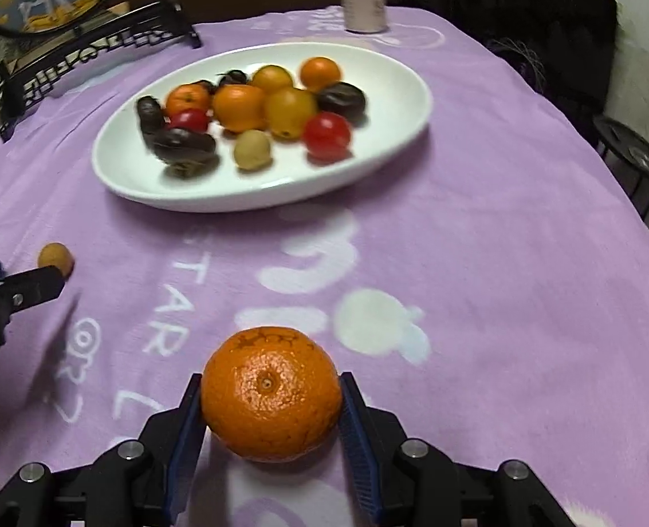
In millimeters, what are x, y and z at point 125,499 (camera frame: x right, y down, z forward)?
(-39, 48, 51)

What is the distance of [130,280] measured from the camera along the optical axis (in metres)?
0.175

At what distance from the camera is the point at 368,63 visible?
0.282 metres

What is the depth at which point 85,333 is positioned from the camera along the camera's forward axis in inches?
6.09

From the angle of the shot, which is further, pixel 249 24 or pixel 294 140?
pixel 249 24

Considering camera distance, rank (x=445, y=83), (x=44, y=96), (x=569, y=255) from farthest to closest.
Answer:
1. (x=44, y=96)
2. (x=445, y=83)
3. (x=569, y=255)

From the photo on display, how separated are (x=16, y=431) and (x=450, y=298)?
0.234 meters

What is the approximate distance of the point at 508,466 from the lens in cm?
6.8

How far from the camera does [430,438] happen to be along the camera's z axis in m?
0.118

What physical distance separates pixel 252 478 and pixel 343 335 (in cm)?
7.0

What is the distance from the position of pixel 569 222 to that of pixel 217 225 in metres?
0.216

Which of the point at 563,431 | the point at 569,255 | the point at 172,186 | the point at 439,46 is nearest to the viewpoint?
the point at 563,431

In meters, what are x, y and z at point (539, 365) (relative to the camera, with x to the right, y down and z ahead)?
(0.097, 0.042, 0.130)

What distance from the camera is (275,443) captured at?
0.089 m

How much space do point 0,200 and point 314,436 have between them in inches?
15.17

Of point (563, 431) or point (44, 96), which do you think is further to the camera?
point (44, 96)

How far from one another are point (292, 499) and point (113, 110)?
42.6 centimetres

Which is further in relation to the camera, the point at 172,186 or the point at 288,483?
the point at 172,186

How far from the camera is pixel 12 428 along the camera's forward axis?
0.116m

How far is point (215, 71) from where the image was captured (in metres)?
0.308

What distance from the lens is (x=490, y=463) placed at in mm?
107

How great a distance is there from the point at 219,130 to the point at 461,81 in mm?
238

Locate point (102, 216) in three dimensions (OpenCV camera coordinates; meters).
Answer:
(-0.157, -0.037, 0.215)
